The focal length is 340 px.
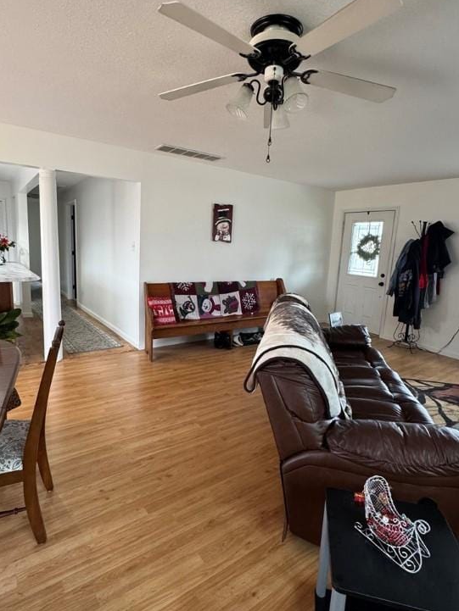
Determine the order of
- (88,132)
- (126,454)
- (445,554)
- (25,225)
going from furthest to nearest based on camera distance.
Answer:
(25,225)
(88,132)
(126,454)
(445,554)

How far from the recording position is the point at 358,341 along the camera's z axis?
313 cm

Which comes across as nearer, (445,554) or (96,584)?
(445,554)

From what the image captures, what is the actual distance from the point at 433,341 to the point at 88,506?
15.8 ft

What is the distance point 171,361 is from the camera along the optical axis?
4.09 m

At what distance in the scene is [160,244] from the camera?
430 cm

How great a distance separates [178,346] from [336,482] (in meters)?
3.39

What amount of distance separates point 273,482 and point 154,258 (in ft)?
9.84

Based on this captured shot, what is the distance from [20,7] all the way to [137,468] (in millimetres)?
2515

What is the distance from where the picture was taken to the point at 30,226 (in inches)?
314

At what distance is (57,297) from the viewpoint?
12.4ft

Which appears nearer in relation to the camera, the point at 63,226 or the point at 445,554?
the point at 445,554

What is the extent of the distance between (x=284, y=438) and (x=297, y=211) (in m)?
4.68

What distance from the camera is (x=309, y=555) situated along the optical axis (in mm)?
1637

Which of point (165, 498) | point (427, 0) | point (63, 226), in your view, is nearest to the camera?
point (427, 0)

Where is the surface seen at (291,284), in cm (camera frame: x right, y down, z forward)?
(106, -37, 584)

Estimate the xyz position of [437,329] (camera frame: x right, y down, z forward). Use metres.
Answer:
(2.95, 0.34, 4.85)

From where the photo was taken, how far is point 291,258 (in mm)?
5725

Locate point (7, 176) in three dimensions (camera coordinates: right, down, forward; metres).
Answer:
(-3.85, -2.24, 5.87)

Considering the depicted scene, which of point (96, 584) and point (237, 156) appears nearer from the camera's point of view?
point (96, 584)

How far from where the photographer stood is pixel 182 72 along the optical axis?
6.80 ft

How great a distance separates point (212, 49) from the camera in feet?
5.96

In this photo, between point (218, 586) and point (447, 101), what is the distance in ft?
10.2
